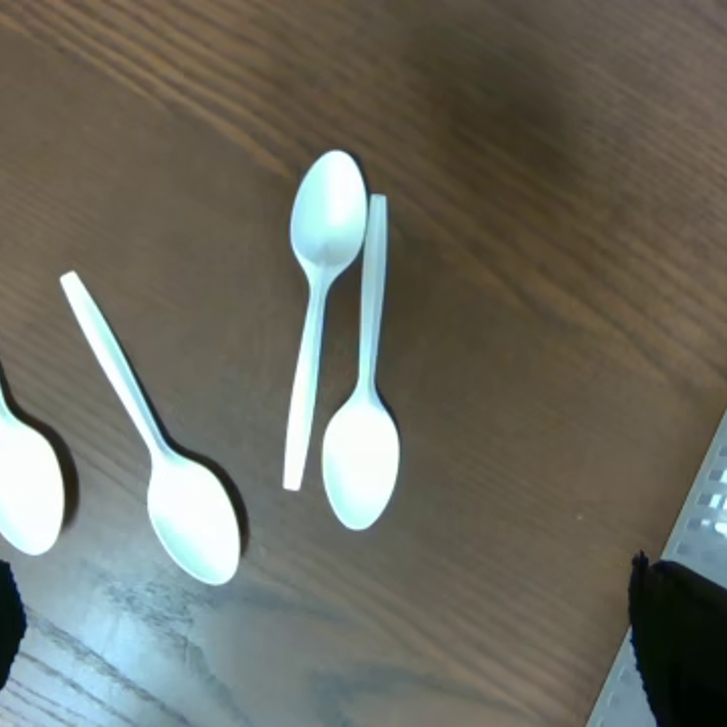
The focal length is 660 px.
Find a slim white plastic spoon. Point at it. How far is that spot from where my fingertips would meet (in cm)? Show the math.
Where the fingertips would meet: at (311, 596), depth ≈ 9.5 cm
Slim white plastic spoon: at (328, 215), depth ≈ 32.7 cm
Forward = object depth - fingertip depth = 32.7 - 9.5 = 23.2 cm
Right of the fingertips ≈ 0.6 cm
Down from the fingertips ≈ -10.8 cm
Distance = √(forward² + right² + down²) = √(23.2² + 0.6² + (-10.8)²) = 25.6 cm
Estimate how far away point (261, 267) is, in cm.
33.4
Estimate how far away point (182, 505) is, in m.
0.313
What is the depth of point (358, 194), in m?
0.327
